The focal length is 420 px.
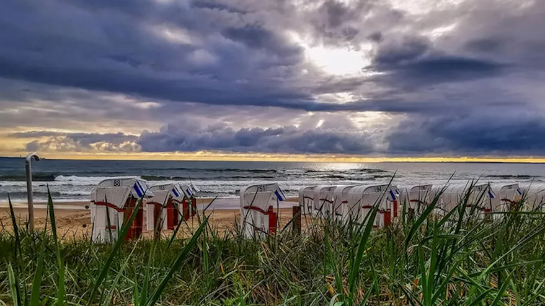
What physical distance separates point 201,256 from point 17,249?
1.53m

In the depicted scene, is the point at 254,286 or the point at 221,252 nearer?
the point at 254,286

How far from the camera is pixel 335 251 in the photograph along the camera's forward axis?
2.96m

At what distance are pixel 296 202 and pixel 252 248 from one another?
2028 cm

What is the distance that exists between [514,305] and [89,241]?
3.24 m

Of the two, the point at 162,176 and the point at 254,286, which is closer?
the point at 254,286

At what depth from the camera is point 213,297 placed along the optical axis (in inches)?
108

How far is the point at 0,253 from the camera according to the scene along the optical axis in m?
3.04

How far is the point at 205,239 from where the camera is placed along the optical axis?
281 cm

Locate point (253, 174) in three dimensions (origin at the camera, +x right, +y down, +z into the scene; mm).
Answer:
(-2030, 2422, 45752)

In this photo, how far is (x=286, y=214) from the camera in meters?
18.9

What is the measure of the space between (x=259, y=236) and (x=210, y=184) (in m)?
30.3

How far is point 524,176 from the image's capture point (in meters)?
46.3

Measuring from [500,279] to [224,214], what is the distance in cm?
1865

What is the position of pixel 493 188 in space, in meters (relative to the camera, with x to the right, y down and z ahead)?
(7.66, 1.25, 14.32)

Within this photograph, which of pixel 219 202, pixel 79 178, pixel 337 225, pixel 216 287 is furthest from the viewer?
pixel 79 178

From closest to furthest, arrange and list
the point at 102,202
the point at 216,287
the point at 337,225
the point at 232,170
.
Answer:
1. the point at 216,287
2. the point at 337,225
3. the point at 102,202
4. the point at 232,170

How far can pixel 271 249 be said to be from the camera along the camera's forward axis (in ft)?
11.4

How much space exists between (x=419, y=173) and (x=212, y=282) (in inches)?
2196

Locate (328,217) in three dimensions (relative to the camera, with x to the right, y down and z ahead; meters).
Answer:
(0.53, 0.60, 3.92)

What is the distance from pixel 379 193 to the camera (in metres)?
11.6

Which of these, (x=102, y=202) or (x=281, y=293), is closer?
(x=281, y=293)

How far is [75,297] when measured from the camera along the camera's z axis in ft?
7.37
